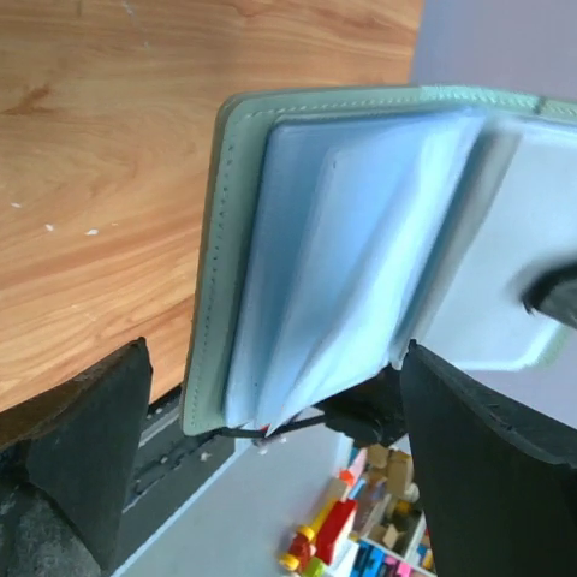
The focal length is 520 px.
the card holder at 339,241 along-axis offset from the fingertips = 0.7 in
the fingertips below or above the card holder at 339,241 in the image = Below
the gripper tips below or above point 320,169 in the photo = Below
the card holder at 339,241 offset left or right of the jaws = Right: 0.7 in
